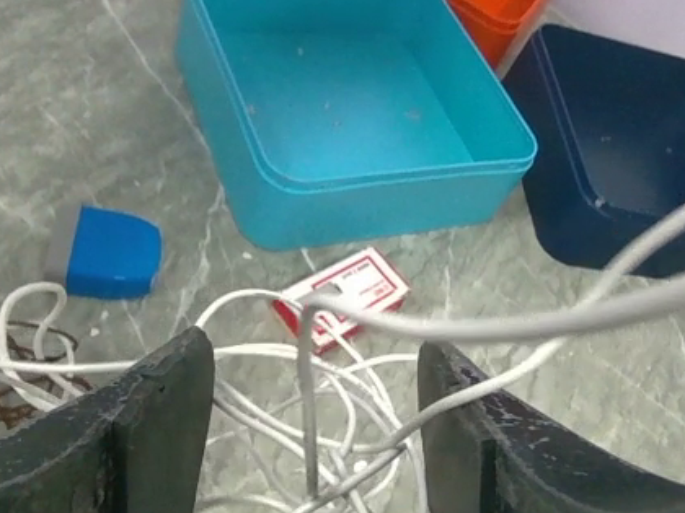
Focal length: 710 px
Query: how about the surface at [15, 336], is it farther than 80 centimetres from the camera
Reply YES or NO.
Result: NO.
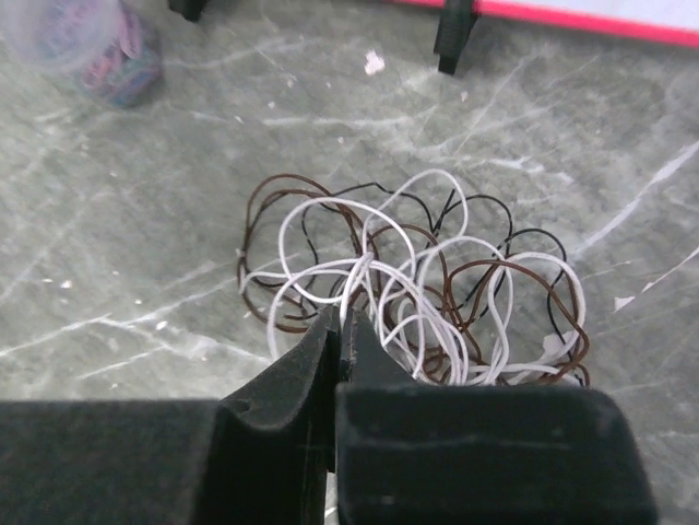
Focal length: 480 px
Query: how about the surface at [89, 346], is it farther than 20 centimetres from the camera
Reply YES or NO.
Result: YES.
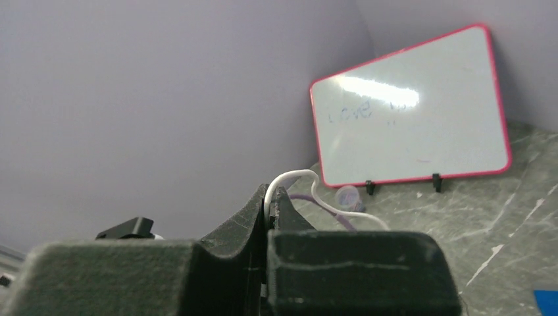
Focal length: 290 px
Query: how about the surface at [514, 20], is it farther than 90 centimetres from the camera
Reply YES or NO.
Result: NO.
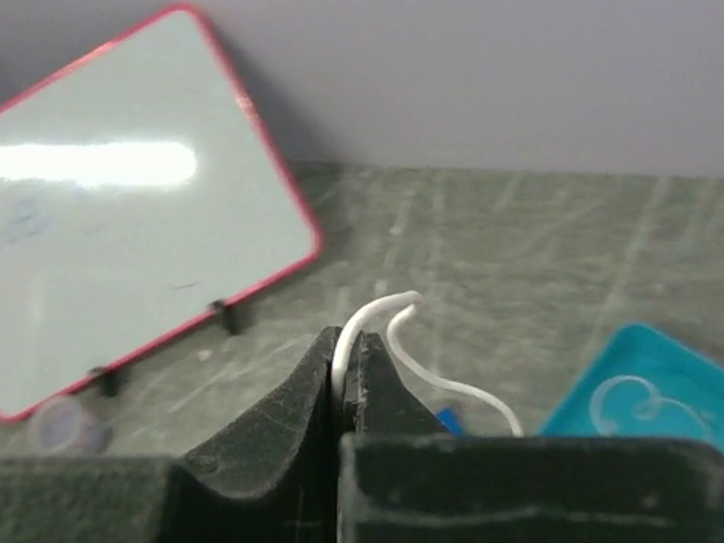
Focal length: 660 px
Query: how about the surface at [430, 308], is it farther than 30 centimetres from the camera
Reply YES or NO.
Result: YES.
